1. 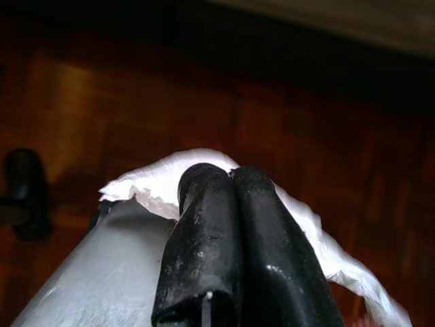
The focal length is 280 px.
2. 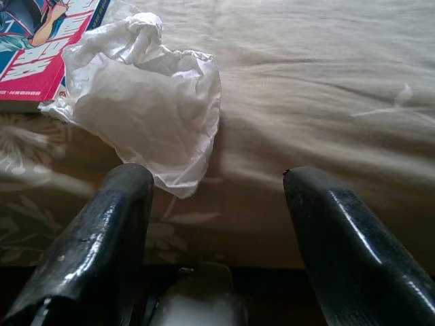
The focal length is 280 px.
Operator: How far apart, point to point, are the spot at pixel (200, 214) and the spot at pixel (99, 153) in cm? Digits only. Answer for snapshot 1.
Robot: 66.9
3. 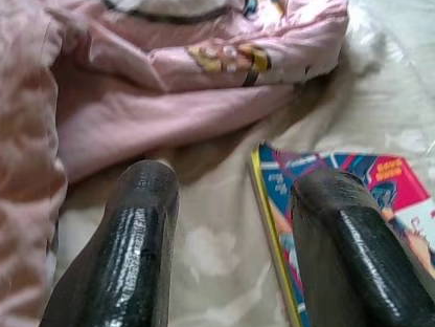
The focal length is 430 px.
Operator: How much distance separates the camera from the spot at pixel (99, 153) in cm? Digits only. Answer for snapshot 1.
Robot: 66.7
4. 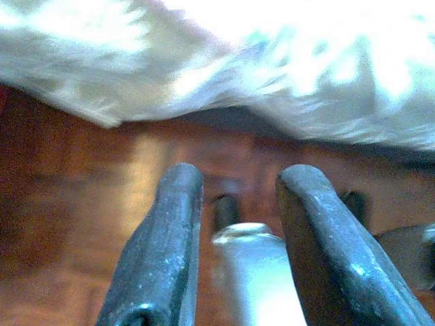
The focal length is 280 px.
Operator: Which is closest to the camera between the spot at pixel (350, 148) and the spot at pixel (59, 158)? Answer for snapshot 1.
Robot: spot at pixel (59, 158)
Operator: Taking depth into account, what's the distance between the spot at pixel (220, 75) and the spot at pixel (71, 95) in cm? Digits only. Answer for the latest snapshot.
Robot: 24.3
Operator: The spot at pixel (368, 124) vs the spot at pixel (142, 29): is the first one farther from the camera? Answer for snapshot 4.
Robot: yes
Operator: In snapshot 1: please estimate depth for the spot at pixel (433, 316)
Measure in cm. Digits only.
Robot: 89.2
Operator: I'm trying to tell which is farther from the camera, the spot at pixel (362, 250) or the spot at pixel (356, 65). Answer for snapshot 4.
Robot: spot at pixel (356, 65)
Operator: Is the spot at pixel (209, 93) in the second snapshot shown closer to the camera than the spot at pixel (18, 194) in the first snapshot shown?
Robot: yes
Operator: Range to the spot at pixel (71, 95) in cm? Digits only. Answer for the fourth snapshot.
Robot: 39.6
